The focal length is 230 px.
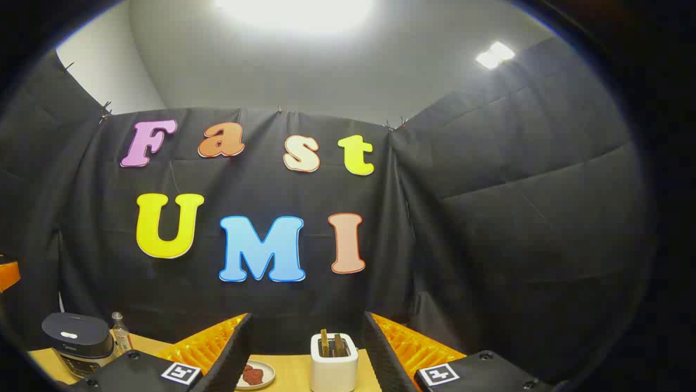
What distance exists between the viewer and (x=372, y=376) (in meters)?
0.468

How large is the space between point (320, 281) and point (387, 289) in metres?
0.333

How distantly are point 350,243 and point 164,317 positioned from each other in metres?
0.940

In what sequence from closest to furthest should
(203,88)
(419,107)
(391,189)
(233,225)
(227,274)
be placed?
(227,274) < (233,225) < (391,189) < (203,88) < (419,107)

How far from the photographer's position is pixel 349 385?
37.3 centimetres

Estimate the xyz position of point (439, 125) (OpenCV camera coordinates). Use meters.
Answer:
(0.468, -0.408, 1.011)

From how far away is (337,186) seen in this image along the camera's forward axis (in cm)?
111.1

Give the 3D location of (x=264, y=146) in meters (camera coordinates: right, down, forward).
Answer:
(-0.410, -0.295, 1.051)

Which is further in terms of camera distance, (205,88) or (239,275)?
(205,88)

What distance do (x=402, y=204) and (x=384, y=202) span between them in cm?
10.1

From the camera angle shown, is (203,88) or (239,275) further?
(203,88)

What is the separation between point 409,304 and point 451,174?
2.292 ft

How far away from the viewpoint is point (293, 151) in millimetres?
1098

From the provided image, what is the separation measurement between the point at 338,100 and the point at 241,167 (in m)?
2.191

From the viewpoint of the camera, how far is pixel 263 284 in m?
0.801

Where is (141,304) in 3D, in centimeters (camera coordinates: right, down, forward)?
(-85.4, 49.9, 52.2)

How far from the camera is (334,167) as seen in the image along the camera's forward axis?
115.5 centimetres

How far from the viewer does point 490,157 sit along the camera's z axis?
28.30 inches

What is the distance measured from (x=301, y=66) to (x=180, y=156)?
76.13 inches

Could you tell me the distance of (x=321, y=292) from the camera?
883 mm

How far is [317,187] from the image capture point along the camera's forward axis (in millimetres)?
1067

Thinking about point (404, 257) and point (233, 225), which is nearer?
point (233, 225)

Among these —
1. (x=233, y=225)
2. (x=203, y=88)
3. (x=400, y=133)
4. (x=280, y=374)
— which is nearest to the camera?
(x=280, y=374)
